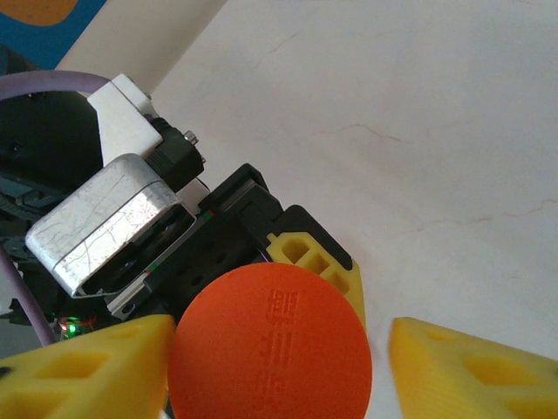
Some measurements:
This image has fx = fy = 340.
the point at 138,37 range from camera - 66.1 cm
the point at 275,265 depth - 8.7 cm
sensor-to-point at 200,331 distance - 8.1 cm
camera range to the point at 499,319 - 31.5 cm
greater camera distance (the point at 443,152, the point at 150,168) - The point at 443,152
